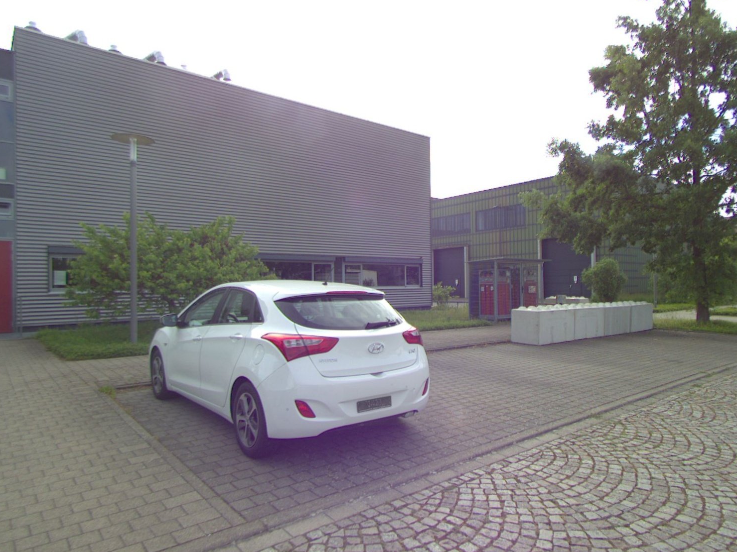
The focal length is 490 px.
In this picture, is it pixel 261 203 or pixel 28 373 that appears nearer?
pixel 28 373

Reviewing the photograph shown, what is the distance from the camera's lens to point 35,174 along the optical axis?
582 inches

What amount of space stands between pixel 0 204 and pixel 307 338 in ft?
48.2

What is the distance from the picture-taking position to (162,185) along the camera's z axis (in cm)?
1700

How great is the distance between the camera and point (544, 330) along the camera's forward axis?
459 inches

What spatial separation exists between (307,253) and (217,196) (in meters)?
4.13

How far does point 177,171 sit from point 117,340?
8.12 metres

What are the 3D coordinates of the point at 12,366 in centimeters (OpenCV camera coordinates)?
(-582, 143, 826)

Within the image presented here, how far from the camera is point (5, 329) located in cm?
1432

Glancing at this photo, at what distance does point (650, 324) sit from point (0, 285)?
1926cm

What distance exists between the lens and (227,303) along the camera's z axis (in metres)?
5.10

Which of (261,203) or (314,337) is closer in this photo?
(314,337)

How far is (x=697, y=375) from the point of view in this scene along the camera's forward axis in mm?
7572

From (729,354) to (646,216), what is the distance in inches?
323

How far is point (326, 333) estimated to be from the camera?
4061 millimetres

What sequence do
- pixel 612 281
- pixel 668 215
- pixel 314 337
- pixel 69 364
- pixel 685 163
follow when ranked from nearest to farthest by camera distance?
pixel 314 337, pixel 69 364, pixel 685 163, pixel 668 215, pixel 612 281

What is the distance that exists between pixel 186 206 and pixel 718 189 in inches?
692

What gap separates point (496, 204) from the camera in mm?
44560

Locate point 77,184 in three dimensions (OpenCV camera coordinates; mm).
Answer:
(-8886, -2694, 15455)

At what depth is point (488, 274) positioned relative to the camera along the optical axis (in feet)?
59.2

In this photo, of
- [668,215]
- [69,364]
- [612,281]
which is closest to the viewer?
[69,364]

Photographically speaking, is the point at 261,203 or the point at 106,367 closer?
the point at 106,367

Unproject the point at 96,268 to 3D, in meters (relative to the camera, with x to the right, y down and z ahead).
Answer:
(-5.94, -0.17, 11.01)
